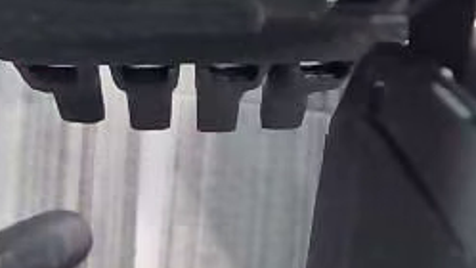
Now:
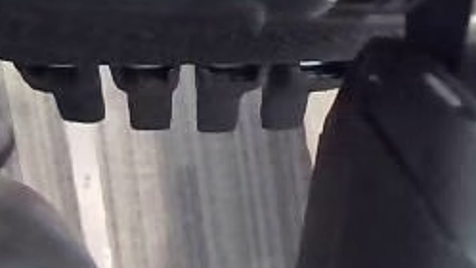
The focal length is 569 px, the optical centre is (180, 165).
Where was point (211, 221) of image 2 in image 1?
out of view
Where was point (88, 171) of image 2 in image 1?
out of view
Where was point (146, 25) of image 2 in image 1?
on the gripper
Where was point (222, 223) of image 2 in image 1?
out of view
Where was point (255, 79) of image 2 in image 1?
on the gripper
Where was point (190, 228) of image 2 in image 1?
out of view
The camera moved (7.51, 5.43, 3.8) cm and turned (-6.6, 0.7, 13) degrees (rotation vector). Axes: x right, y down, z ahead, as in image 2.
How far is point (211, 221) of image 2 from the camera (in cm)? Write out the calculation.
In image 1: out of view, so can't triangulate
Depth by eye: about 64.1 cm
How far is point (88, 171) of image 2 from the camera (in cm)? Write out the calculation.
In image 1: out of view, so can't triangulate
Depth by eye: about 60.1 cm
